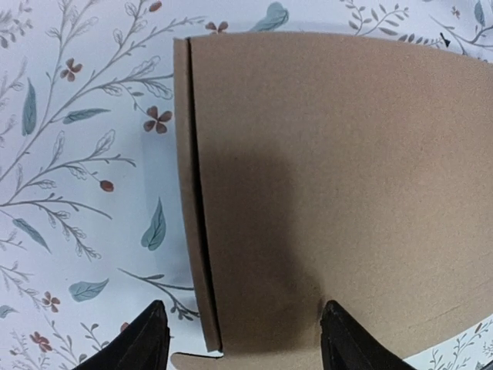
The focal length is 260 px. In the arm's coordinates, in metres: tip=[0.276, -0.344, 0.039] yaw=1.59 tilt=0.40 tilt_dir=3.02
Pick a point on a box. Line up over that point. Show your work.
Box: at (336, 153)
Where the gripper would land: (245, 316)
Error right in the picture ≈ 0.036 m
Error up in the picture ≈ 0.063 m
Picture right, in the arm's axes = (cos(yaw), sin(yaw)) = (cos(1.59), sin(1.59)) = (-0.019, 1.000)
Picture up, in the arm's axes = (-sin(yaw), cos(yaw)) = (-1.000, -0.019)
Move = error right × picture right + error up × picture up = 0.036 × (-0.019, 1.000) + 0.063 × (-1.000, -0.019) = (-0.064, 0.035) m
New position = tip + move = (0.276, -0.344) + (-0.064, 0.035) = (0.212, -0.309) m
Length of the move = √((-0.064)² + 0.035²) = 0.073 m
Lined up before moving (within 0.02 m)? 0.073 ≥ 0.02, so no
